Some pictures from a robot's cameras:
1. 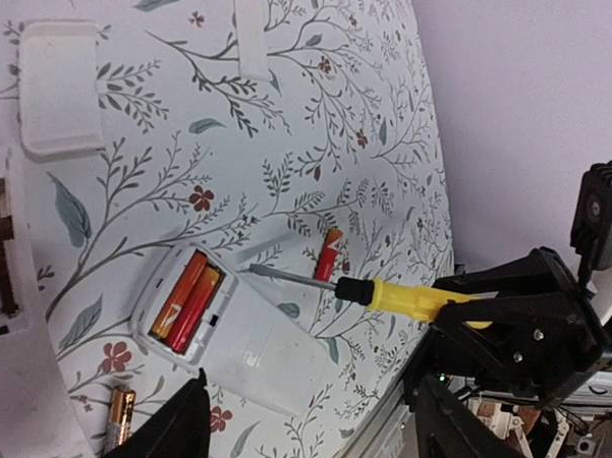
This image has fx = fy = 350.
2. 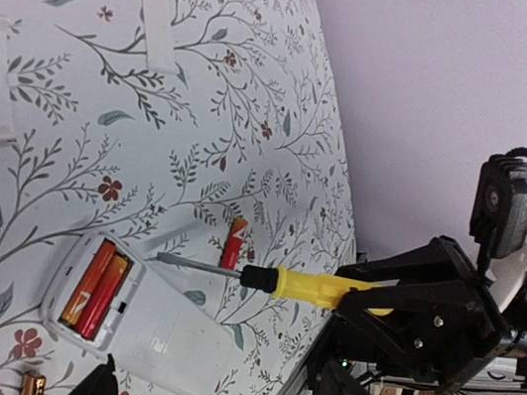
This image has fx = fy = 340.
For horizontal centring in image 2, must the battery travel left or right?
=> right
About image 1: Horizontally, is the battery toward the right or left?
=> left
